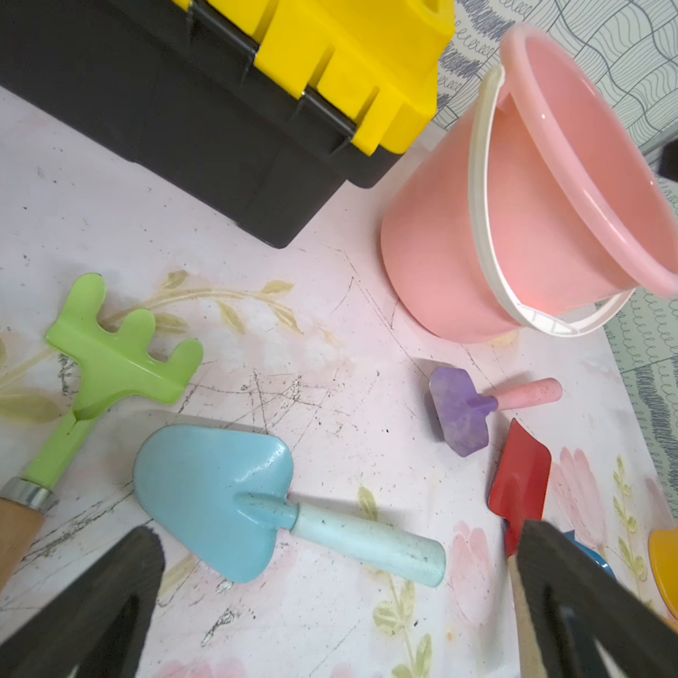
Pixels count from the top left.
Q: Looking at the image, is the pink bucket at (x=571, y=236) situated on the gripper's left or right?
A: Right
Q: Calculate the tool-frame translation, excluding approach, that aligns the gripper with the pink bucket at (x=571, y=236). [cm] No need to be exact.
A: Right by 15 centimetres / up by 3 centimetres
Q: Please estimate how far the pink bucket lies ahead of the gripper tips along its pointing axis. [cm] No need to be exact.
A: 18 centimetres
